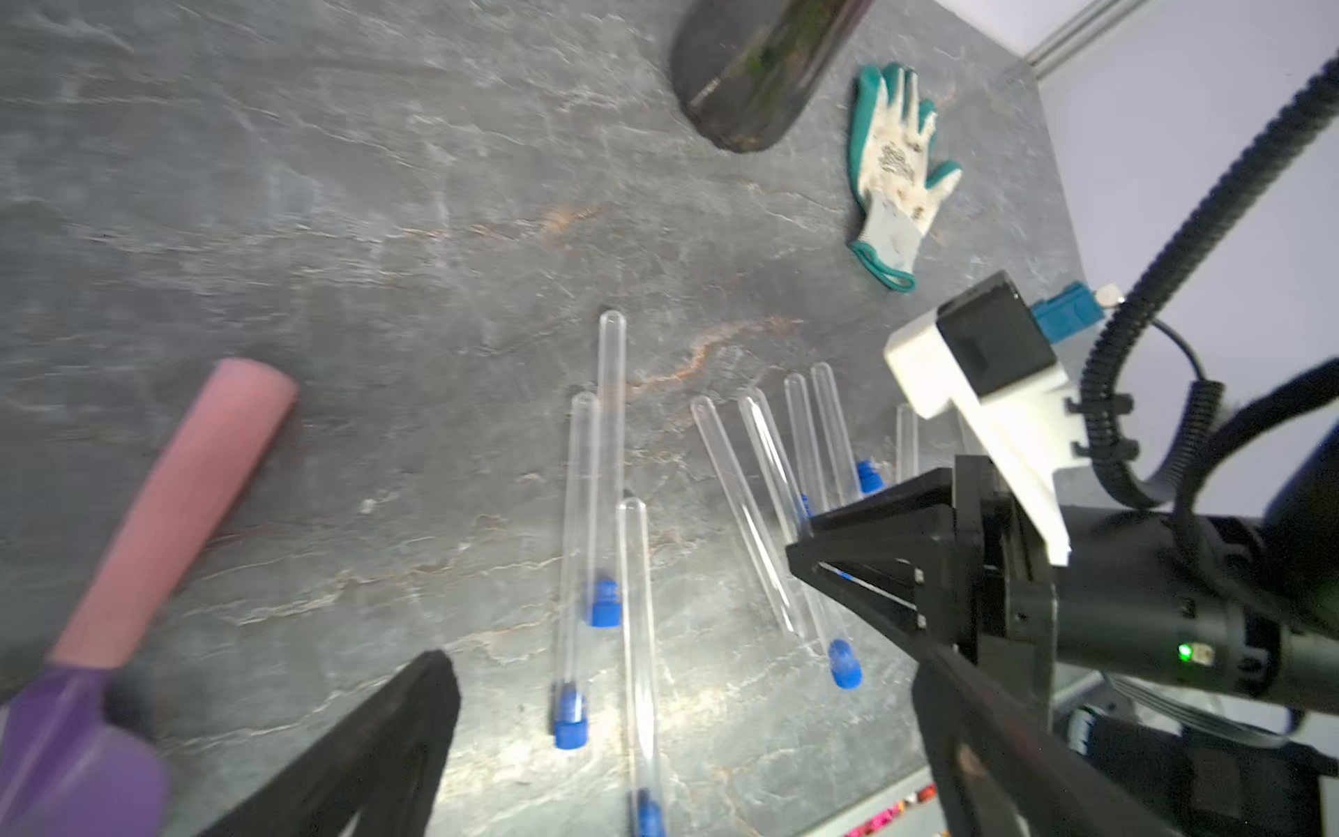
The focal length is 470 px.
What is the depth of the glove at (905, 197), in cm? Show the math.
Real span ≈ 19.9 cm
Edges: (903, 67), (908, 290)
Apparent span = sqrt((908 - 903)^2 + (290 - 67)^2) = 223 px
Depth = focal length * real span / apparent span = 470 * 19.9 / 223 = 41.9 cm
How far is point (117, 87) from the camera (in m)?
0.193
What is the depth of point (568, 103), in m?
0.291
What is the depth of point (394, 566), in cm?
20.6
